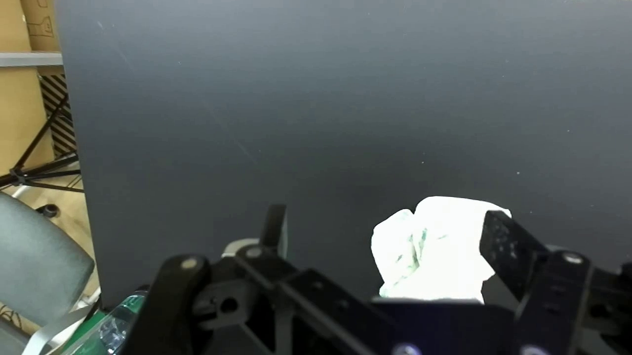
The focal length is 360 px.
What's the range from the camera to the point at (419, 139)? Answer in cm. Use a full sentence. The point at (419, 139) appears at a camera distance of 49.0 cm.
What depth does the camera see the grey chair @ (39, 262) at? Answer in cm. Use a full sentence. In camera coordinates, the grey chair @ (39, 262) has a depth of 131.3 cm.
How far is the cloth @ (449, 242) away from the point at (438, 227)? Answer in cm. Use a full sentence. The 3D distance between the cloth @ (449, 242) and the point at (438, 227) comes to 2.5 cm.
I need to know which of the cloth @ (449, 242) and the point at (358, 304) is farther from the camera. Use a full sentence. For the cloth @ (449, 242) versus the point at (358, 304), the deeper object is the cloth @ (449, 242).
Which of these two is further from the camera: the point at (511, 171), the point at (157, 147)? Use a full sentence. In terms of distance to the camera, between the point at (511, 171) and the point at (157, 147) the larger belongs to the point at (157, 147).
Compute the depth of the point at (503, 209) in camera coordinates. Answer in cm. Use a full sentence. Measured from the camera, the point at (503, 209) is 49.3 cm away.
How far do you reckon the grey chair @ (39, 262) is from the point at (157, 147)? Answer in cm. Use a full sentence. Taking depth into account, the grey chair @ (39, 262) and the point at (157, 147) are 109.3 cm apart.
